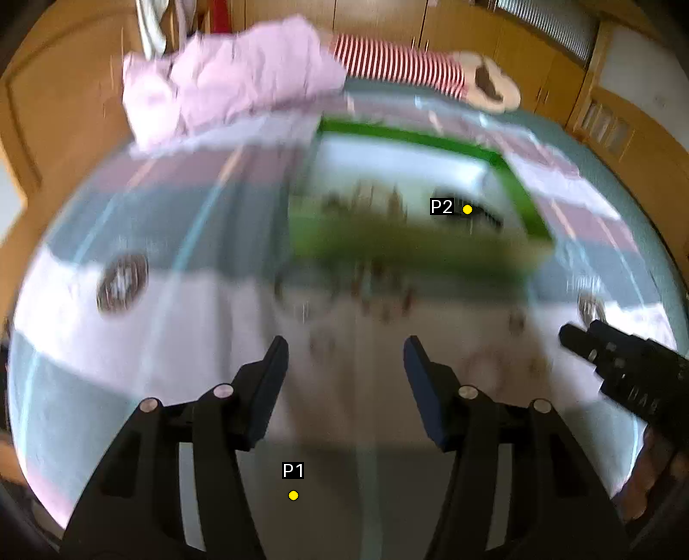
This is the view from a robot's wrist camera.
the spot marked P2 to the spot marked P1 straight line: 0.362 m
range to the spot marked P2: 0.315 m
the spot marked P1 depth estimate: 0.141 m
